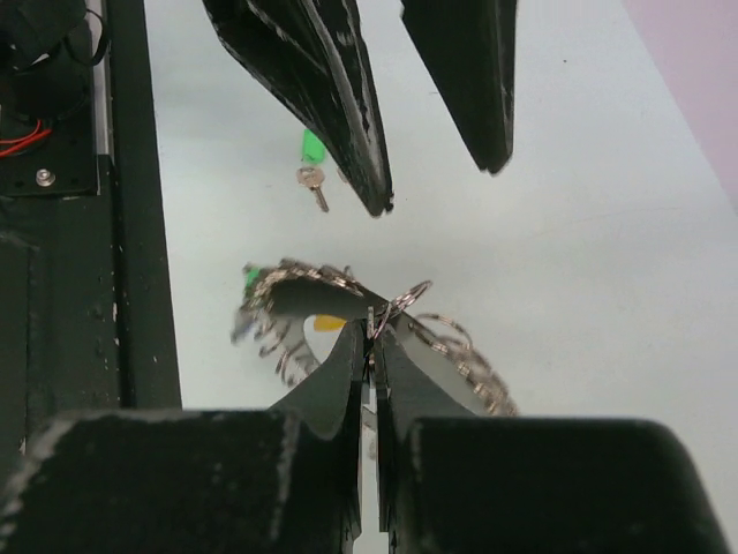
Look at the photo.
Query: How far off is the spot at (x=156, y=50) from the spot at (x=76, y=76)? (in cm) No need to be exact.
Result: 10
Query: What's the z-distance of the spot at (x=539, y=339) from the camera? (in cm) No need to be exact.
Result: 45
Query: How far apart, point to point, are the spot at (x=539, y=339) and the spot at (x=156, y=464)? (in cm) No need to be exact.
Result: 45
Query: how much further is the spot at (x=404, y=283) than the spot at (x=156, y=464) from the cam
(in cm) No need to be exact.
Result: 40
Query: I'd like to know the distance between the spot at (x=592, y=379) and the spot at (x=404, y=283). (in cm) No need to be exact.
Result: 21
